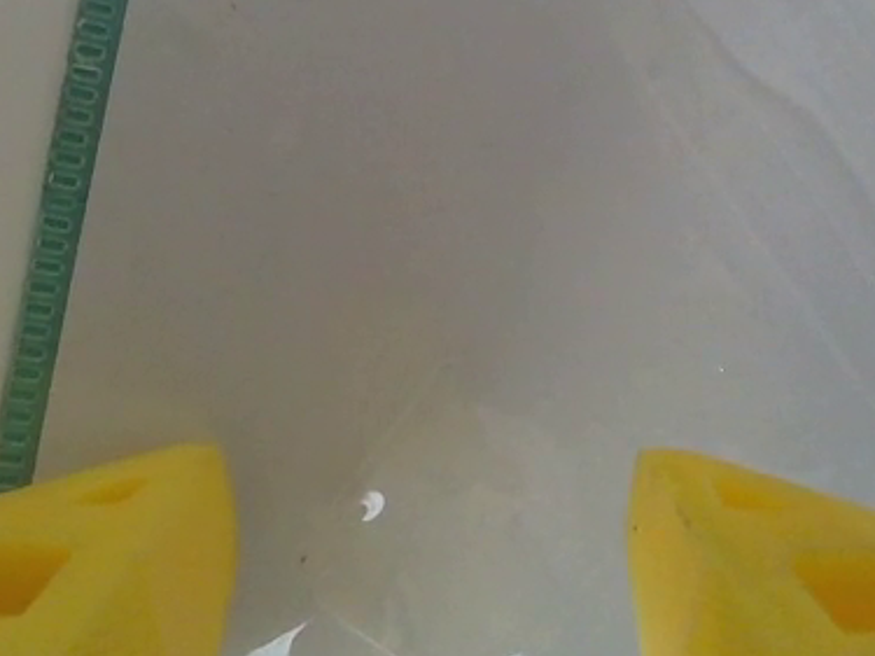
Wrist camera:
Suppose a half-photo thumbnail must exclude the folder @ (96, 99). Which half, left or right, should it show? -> right
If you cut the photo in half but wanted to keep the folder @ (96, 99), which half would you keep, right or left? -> left
